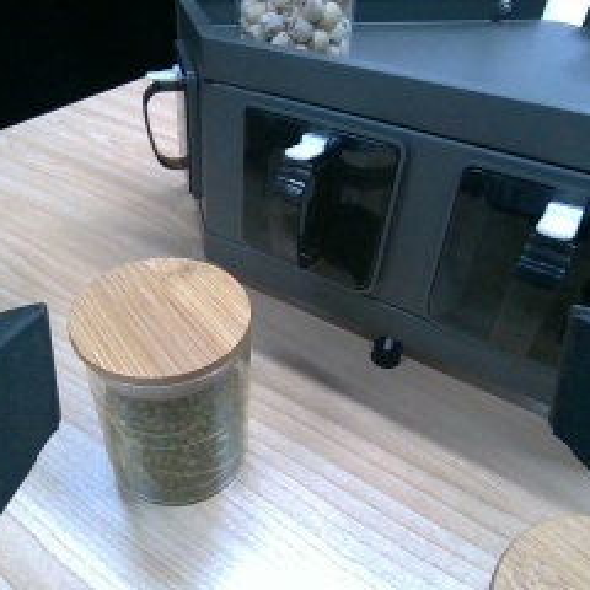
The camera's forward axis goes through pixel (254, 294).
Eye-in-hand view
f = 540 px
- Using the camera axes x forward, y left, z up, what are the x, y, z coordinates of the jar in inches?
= (6.9, 1.2, -1.0)
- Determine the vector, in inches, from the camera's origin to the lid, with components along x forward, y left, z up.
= (7.7, 1.4, -0.4)
